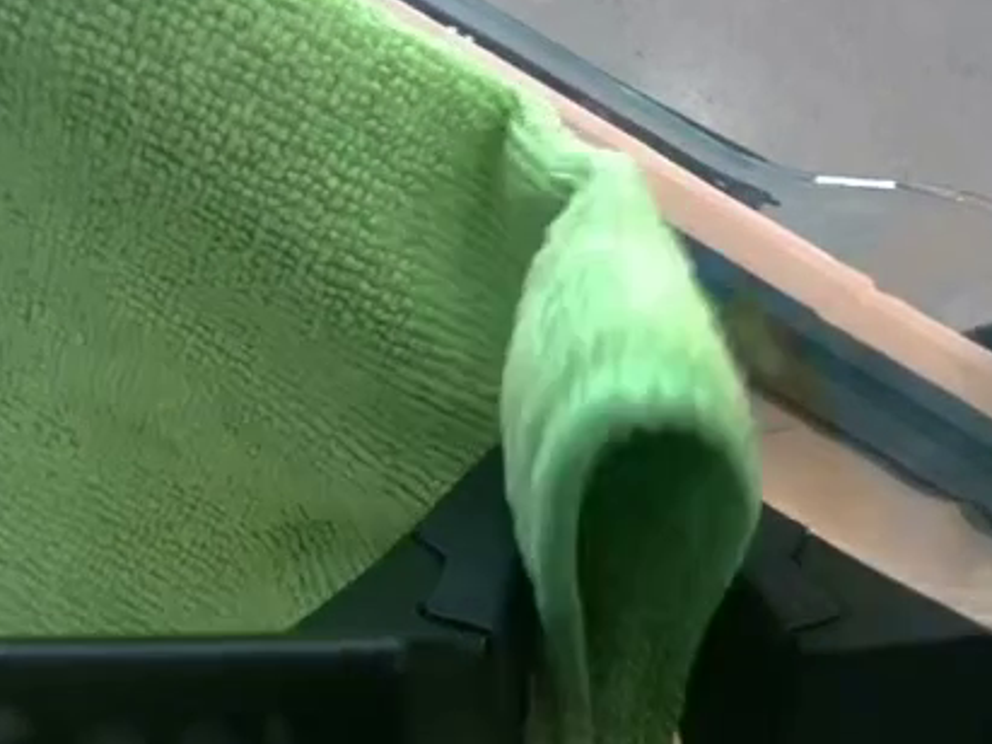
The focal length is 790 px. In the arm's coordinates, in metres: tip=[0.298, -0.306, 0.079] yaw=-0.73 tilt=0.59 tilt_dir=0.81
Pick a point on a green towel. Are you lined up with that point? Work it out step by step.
Green towel: pixel (170, 213)
Spot straight below the gripper: (601, 465)
Gap right in the picture: about -0.064 m
Gap up in the picture: about 0.038 m
Picture right, in the arm's axes = (cos(yaw), sin(yaw)) = (cos(-0.73), sin(-0.73)) = (0.745, -0.667)
Picture up, in the arm's axes = (-sin(yaw), cos(yaw)) = (0.667, 0.745)
Move = gap right * picture right + gap up * picture up = -0.064 * (0.745, -0.667) + 0.038 * (0.667, 0.745) = (-0.022, 0.071) m
Goal = tip + move = (0.298, -0.306) + (-0.022, 0.071) = (0.276, -0.235) m
Distance to move = sqrt((-0.022)^2 + 0.071^2) = 0.074 m
Lined up (within 0.02 m)? 0.074 >= 0.02, so no
